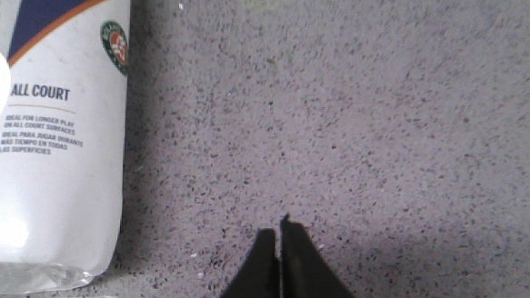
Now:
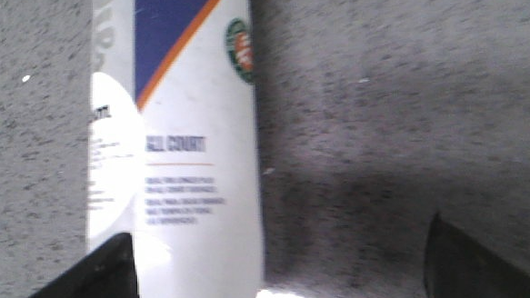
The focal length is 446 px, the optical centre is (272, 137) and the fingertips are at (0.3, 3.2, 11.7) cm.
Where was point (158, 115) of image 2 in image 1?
[28, 69]
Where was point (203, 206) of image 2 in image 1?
[59, 142]
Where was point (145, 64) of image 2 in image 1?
[23, 33]
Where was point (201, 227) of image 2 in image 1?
[54, 158]
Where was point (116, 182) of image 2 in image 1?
out of view
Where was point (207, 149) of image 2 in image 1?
[71, 100]
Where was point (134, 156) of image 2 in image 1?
out of view
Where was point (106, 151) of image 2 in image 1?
out of view
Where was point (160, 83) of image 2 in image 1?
[34, 46]
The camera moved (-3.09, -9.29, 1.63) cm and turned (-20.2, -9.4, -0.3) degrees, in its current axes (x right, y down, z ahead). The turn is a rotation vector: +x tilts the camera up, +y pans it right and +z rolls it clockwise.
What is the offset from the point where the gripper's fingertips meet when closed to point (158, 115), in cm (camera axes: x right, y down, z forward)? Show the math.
Match in image 1: (28, 69)
Lens distortion: small
Without the rotation = (28, 69) rotated by (20.2, 9.4, 0.3) degrees = (94, -98)
Shift in y = -98 − 115 = -213 px
Pixels from centre = -98 − 137 = -235 px
Depth = (focal length × move down − pixels from centre × move ahead) / shift = (446 × (-9.29) − (-235) × 1.63) / (-213) = (-4143.34 − (-383.05)) / (-213) = -3760.29 / (-213) = 17.7 cm
Right of the camera = (x − centre x) × depth / focal length = (158 − 272) × 17.7 / 446 = -4.5 cm
Down from the camera = (y − centre y) × depth / focal length = (115 − 137) × 17.7 / 446 = -0.9 cm
Offset = (right, down, depth) − fingertips = (-4.5, -0.9, 17.7) − (0.3, 3.2, 11.7) = (-4.8, -4.1, 6.0) cm
Is that point where the fingertips would close? no
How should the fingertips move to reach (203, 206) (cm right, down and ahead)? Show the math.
Match in image 1: (59, 142)
Lens distortion: small
Without the rotation = (59, 142) rotated by (20.2, 9.4, 0.3) degrees = (134, -18)
Shift in y = -18 − 206 = -224 px
Pixels from centre = -18 − 137 = -155 px
Depth = (focal length × move down − pixels from centre × move ahead) / shift = (446 × (-9.29) − (-155) × 1.63) / (-224) = (-4143.34 − (-252.65)) / (-224) = -3890.69 / (-224) = 17.4 cm
Right of the camera = (x − centre x) × depth / focal length = (203 − 272) × 17.4 / 446 = -2.7 cm
Down from the camera = (y − centre y) × depth / focal length = (206 − 137) × 17.4 / 446 = 2.7 cm
Offset = (right, down, depth) − fingertips = (-2.7, 2.7, 17.4) − (0.3, 3.2, 11.7) = (-3.0, -0.5, 5.7) cm
Is that point where the fingertips would close? no
